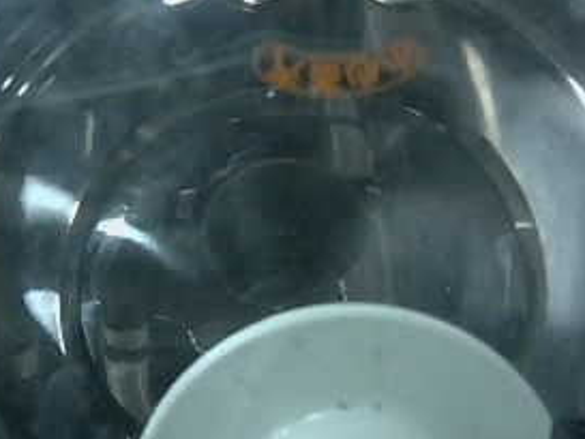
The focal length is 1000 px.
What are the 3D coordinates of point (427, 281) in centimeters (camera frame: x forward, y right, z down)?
(28.5, 3.8, 1.8)

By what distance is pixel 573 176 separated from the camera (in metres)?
0.254

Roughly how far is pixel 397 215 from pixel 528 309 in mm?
44

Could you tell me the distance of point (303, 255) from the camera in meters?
0.282

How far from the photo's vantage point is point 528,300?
10.93 inches

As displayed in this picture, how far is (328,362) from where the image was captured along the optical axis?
5.81 inches

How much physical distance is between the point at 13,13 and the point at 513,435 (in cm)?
11.9

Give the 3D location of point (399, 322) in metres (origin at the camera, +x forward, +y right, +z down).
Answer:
(0.151, 0.016, 0.015)

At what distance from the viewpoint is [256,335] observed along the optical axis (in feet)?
0.493

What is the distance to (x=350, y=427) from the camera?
13.7 cm

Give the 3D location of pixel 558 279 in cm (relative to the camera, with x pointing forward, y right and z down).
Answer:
(26.9, 7.1, 1.6)

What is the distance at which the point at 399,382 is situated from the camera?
0.481ft

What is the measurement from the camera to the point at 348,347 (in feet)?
0.487

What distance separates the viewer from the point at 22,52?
202 millimetres
